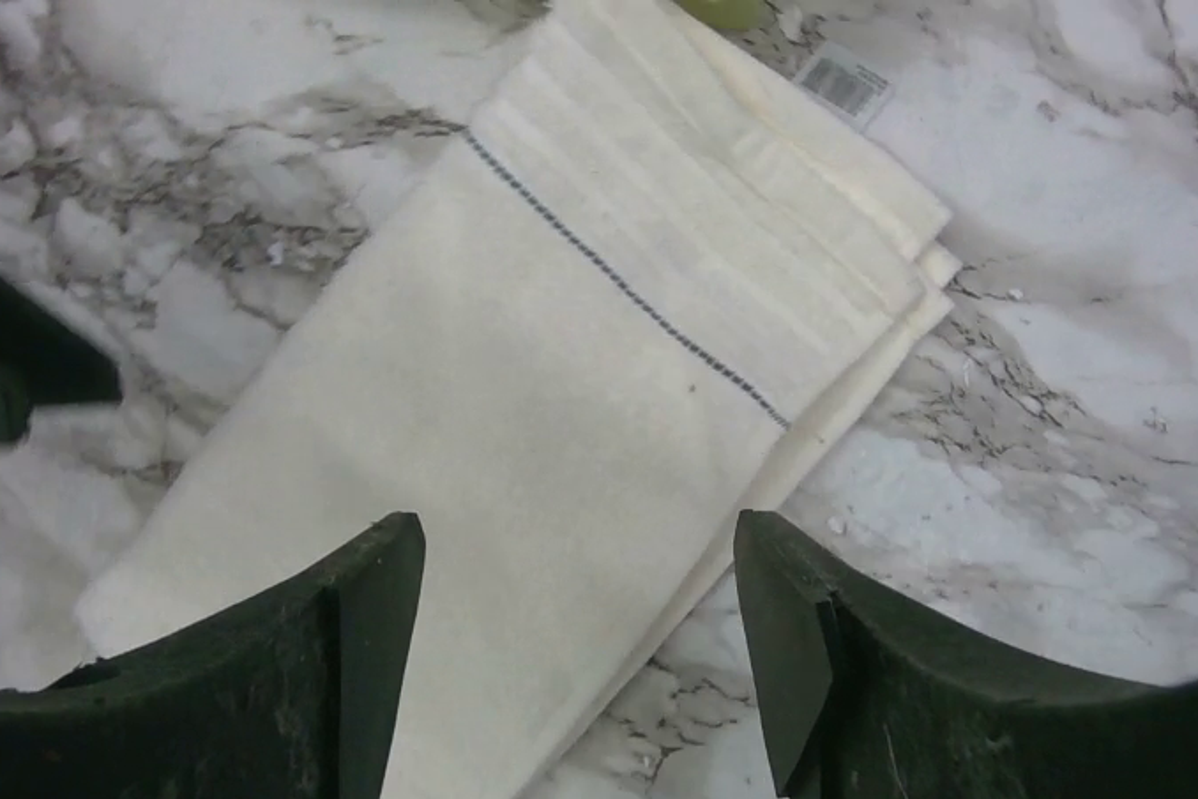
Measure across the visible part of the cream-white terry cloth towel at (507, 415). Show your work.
True size ≈ 16.3 cm
Edges: (336, 277), (713, 581)
Size in pixels = sqrt((713 - 336)^2 + (581 - 277)^2) = 484 px
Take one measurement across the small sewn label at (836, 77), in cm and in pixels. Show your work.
True size ≈ 3.0 cm
Edges: (811, 58), (879, 109)
Size in pixels = sqrt((879 - 811)^2 + (109 - 58)^2) = 85 px
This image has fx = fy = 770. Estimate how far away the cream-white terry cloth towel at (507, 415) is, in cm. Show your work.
Depth = focal length * true size / size in pixels = 770 * 16.3 / 484 = 25.9 cm
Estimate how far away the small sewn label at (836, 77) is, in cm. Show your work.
Depth = focal length * true size / size in pixels = 770 * 3.0 / 85 = 27.2 cm
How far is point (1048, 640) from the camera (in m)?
0.234
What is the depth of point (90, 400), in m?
0.176
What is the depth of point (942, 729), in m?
0.060
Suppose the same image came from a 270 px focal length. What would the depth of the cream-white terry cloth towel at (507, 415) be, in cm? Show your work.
Depth = focal length * true size / size in pixels = 270 * 16.3 / 484 = 9.1 cm
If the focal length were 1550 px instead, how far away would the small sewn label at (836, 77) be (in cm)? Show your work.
Depth = focal length * true size / size in pixels = 1550 * 3.0 / 85 = 54.7 cm
